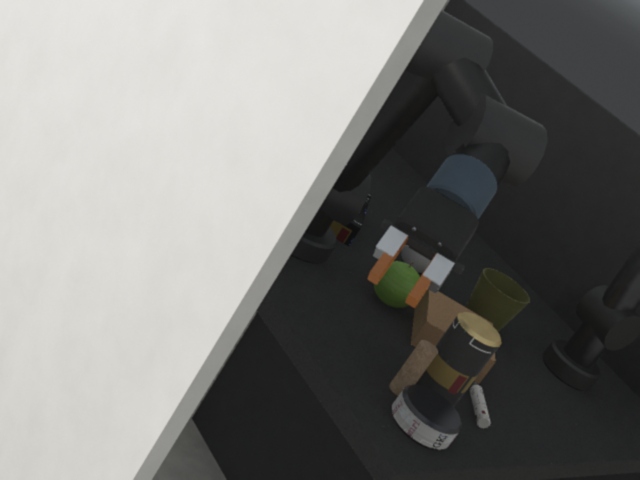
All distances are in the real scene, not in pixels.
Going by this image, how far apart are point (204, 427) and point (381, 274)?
158.0 centimetres

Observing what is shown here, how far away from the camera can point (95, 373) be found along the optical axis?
2.931 feet

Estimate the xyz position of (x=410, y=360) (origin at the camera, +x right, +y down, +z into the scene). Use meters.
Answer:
(0.115, 0.153, 1.235)

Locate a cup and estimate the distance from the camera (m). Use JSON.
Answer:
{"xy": [495, 300], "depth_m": 1.526}

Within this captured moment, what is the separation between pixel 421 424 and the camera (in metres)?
1.162

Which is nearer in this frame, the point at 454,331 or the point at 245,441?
the point at 454,331

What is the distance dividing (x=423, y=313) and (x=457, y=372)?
0.200 m

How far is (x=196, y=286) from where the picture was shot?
2.624ft

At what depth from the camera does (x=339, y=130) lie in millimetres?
701

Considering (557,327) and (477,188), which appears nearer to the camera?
(477,188)

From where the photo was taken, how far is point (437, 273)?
109.7cm

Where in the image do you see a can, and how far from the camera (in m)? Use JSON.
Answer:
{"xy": [460, 356], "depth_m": 1.232}

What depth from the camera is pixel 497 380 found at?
1447mm

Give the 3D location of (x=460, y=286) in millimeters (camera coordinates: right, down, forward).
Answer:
(244, 81, 1692)

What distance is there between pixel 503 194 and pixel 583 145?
7.70 inches

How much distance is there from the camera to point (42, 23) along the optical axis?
1060 millimetres

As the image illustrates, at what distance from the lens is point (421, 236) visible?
3.666 feet

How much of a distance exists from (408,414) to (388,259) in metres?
0.203

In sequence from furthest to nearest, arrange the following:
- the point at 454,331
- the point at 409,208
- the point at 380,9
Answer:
the point at 454,331 → the point at 409,208 → the point at 380,9
